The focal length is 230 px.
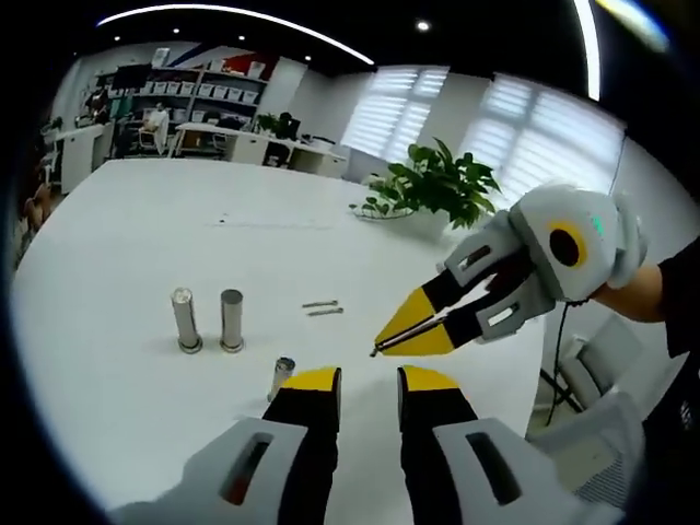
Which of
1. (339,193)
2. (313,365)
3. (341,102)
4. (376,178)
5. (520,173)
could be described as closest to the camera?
(313,365)

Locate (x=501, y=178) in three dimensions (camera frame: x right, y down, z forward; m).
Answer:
(1.497, -0.942, 2.072)

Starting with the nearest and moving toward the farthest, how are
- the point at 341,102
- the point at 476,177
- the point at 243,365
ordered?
the point at 243,365, the point at 476,177, the point at 341,102

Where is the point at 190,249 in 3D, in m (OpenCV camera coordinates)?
(-0.263, -0.023, 0.279)

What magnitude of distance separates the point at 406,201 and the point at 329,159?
2.884m

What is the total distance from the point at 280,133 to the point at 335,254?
3.551m

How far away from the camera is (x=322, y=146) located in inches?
139.90

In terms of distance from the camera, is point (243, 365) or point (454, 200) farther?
point (454, 200)

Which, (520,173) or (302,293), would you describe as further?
(520,173)

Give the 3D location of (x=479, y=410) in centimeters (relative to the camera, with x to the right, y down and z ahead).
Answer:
(15.3, 19.2, 23.3)

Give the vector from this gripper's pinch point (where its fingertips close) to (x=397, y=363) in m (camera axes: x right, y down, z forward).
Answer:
(0.038, 0.064, 0.152)

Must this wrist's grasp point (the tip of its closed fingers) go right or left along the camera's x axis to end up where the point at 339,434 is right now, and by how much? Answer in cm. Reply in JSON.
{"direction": "left", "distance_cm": 2.5}

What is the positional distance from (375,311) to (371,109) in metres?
4.482

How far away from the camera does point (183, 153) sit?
2961mm

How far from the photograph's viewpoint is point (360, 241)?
560 millimetres

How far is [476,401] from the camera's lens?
0.245 meters

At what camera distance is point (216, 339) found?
19.1 cm

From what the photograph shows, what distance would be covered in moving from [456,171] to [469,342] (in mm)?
629

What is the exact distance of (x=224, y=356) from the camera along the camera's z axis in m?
0.182

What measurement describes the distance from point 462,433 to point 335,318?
0.256m

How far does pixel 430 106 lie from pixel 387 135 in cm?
90.7

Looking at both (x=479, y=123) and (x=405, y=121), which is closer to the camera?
(x=479, y=123)

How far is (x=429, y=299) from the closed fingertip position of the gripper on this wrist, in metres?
0.061

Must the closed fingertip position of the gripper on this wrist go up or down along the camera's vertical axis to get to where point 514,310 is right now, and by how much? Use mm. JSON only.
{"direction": "up", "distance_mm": 27}

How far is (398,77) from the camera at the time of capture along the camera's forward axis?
315.8 cm

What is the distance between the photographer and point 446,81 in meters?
2.404

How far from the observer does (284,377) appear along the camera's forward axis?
143 mm
